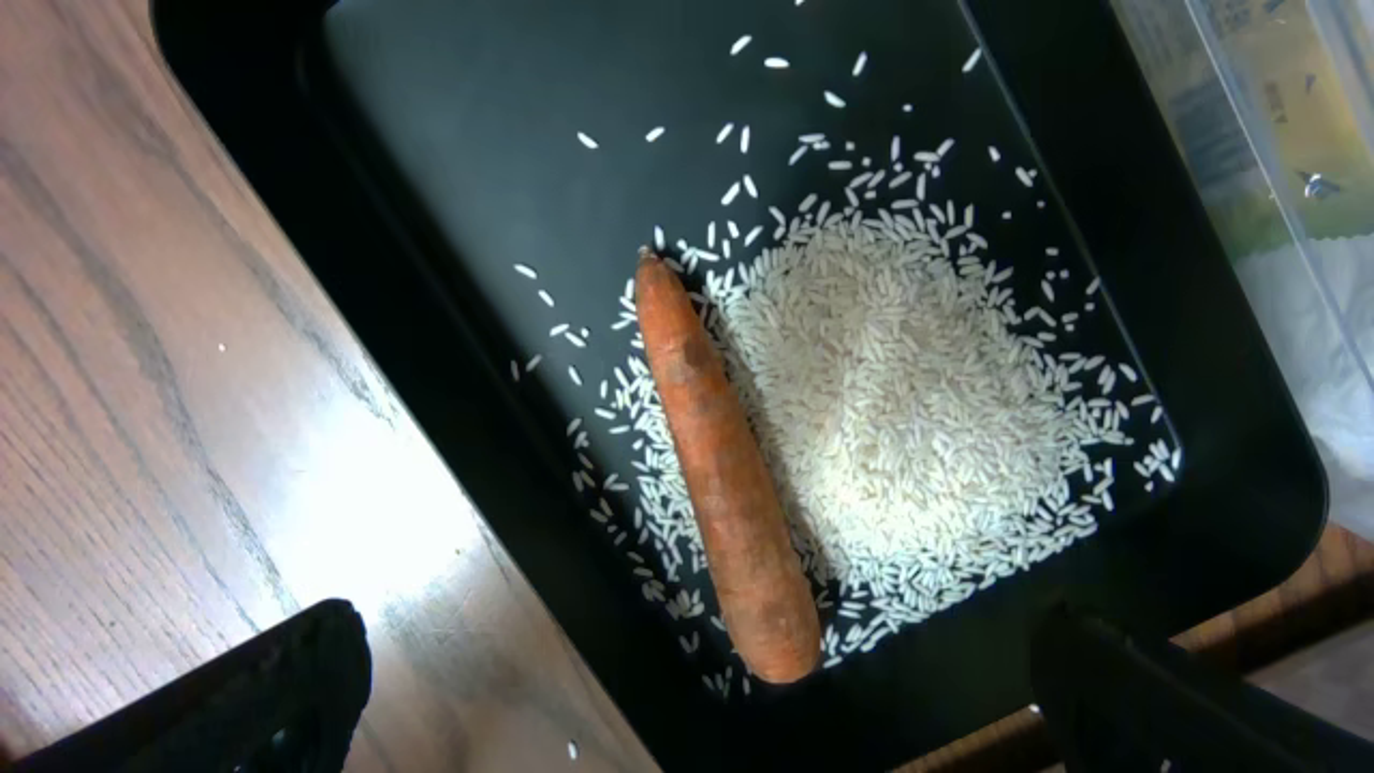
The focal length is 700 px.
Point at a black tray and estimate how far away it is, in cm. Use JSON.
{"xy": [355, 104], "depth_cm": 19.9}
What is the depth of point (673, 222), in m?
0.202
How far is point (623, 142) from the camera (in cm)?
19.8
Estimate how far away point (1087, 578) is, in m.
0.213
